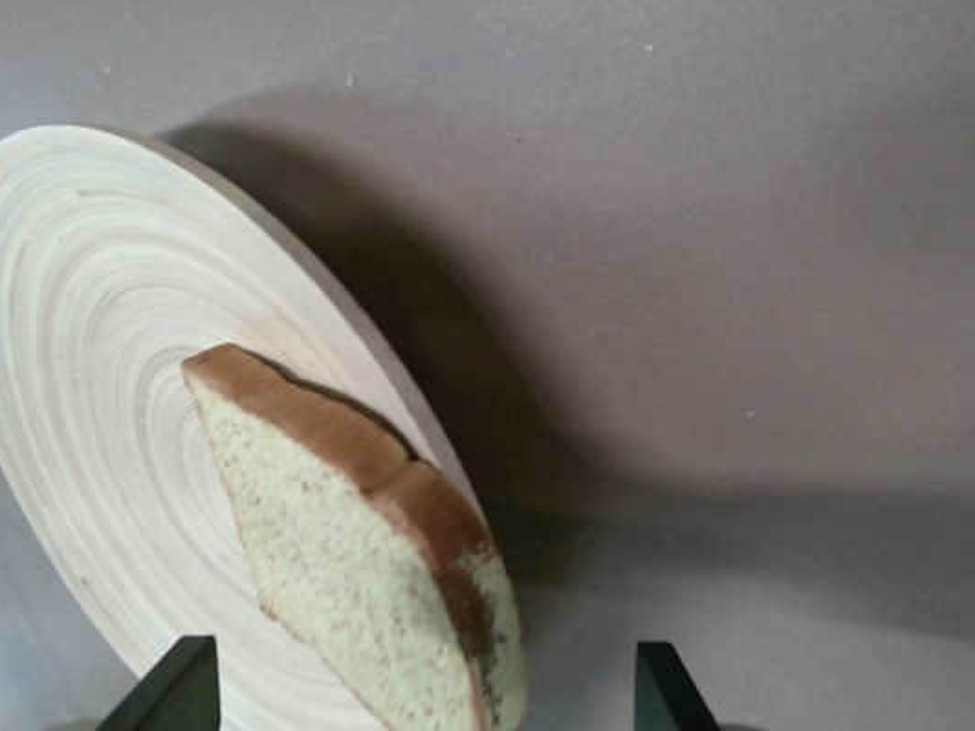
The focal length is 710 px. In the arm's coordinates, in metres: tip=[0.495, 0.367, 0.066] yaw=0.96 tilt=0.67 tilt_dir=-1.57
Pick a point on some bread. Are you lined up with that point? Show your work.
Bread: pixel (376, 567)
Where the gripper would land if lowered vertically: (455, 630)
Offset right in the picture ≈ -0.030 m
Offset up in the picture ≈ 0.001 m
Picture right, in the arm's axes = (cos(yaw), sin(yaw)) = (cos(0.96), sin(0.96)) = (0.574, 0.819)
Picture up, in the arm's axes = (-sin(yaw), cos(yaw)) = (-0.819, 0.574)
Move = offset right × picture right + offset up × picture up = -0.030 × (0.574, 0.819) + 0.001 × (-0.819, 0.574) = (-0.018, -0.024) m
Target = tip + move = (0.495, 0.367) + (-0.018, -0.024) = (0.477, 0.343) m
Distance to move = √((-0.018)² + (-0.024)²) = 0.030 m
Lined up (within 0.02 m)? 0.030 ≥ 0.02, so no
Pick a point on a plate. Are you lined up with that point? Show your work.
Plate: pixel (107, 257)
Where the gripper would land if lowered vertically: (455, 630)
Offset right in the picture ≈ -0.178 m
Offset up in the picture ≈ 0.055 m
Picture right, in the arm's axes = (cos(yaw), sin(yaw)) = (cos(0.96), sin(0.96)) = (0.574, 0.819)
Picture up, in the arm's axes = (-sin(yaw), cos(yaw)) = (-0.819, 0.574)
Move = offset right × picture right + offset up × picture up = -0.178 × (0.574, 0.819) + 0.055 × (-0.819, 0.574) = (-0.147, -0.114) m
Target = tip + move = (0.495, 0.367) + (-0.147, -0.114) = (0.348, 0.253) m
Distance to move = √((-0.147)² + (-0.114)²) = 0.186 m
Lined up (within 0.02 m)? 0.186 ≥ 0.02, so no
